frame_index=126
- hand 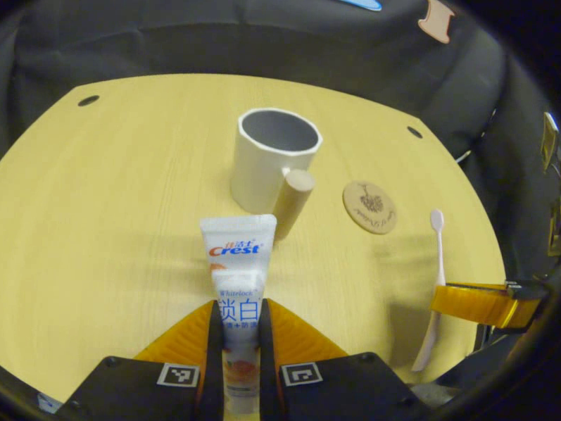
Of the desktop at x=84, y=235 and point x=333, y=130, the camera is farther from point x=333, y=130.
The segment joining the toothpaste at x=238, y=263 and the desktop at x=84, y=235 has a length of 19.4cm.
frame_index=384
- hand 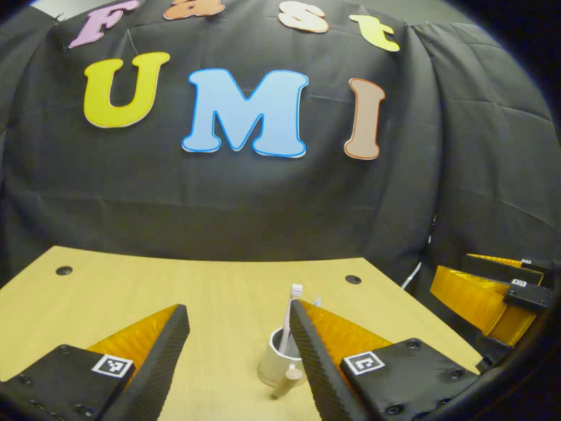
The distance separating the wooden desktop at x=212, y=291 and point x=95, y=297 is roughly 31.4cm.
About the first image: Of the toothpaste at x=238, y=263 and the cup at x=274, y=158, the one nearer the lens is the toothpaste.
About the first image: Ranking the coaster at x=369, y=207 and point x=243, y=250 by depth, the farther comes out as the coaster at x=369, y=207.
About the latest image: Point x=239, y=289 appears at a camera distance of 54.2cm.
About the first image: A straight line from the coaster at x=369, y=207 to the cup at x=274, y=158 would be 19.1cm long.
